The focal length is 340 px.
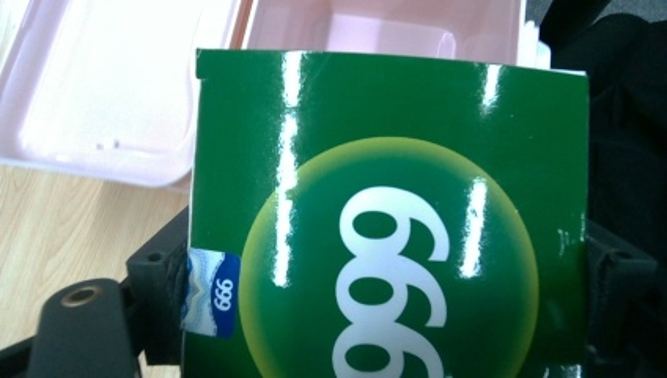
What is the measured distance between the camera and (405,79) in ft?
0.23

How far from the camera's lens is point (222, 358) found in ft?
0.23

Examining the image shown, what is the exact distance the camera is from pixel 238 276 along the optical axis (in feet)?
0.23

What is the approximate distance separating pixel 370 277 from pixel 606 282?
0.147 feet

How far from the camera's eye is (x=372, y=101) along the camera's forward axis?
6.9 cm

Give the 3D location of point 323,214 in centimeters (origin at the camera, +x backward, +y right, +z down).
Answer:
(-6.9, -0.2, 0.5)

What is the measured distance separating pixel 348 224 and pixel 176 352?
0.04 m

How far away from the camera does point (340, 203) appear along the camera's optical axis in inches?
2.70

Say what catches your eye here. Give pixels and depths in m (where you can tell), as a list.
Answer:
- pink case (101, 95)
- green box (394, 229): 0.068 m

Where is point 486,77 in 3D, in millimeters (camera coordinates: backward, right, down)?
(-68, 31, -22)

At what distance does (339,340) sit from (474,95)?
5.6cm

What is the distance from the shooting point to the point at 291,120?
0.228ft

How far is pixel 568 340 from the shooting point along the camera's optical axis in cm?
6.7

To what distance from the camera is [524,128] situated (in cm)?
6.8
